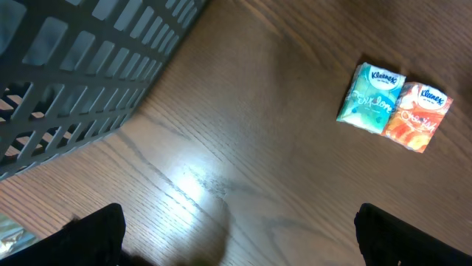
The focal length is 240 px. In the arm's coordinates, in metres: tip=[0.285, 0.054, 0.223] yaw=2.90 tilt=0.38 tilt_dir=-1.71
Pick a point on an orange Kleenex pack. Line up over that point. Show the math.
Orange Kleenex pack: at (423, 103)
Where the gripper would land: (243, 144)
Error right in the image ≈ 0.210 m
Error up in the image ≈ 0.057 m
Image right, in the arm's axes = (cos(yaw), sin(yaw)) = (cos(2.90), sin(2.90)) = (-0.971, 0.239)
Image up, in the arm's axes = (-sin(yaw), cos(yaw)) = (-0.239, -0.971)
Move = error right × image right + error up × image up = 0.210 × (-0.971, 0.239) + 0.057 × (-0.239, -0.971) = (-0.218, -0.005) m
New position = tip + move = (0.285, 0.054) + (-0.218, -0.005) = (0.067, 0.049) m
Distance to move = √((-0.218)² + (-0.005)²) = 0.218 m
Already lined up (within 0.02 m)? 0.218 ≥ 0.02, so no
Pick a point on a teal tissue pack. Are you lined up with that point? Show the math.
Teal tissue pack: at (366, 111)
Where the gripper would land: (243, 144)
Error right in the image ≈ 0.145 m
Error up in the image ≈ 0.047 m
Image right, in the arm's axes = (cos(yaw), sin(yaw)) = (cos(2.90), sin(2.90)) = (-0.971, 0.239)
Image up, in the arm's axes = (-sin(yaw), cos(yaw)) = (-0.239, -0.971)
Move = error right × image right + error up × image up = 0.145 × (-0.971, 0.239) + 0.047 × (-0.239, -0.971) = (-0.152, -0.011) m
New position = tip + move = (0.285, 0.054) + (-0.152, -0.011) = (0.133, 0.043) m
Distance to move = √((-0.152)² + (-0.011)²) = 0.152 m
Lined up (within 0.02 m)? 0.152 ≥ 0.02, so no
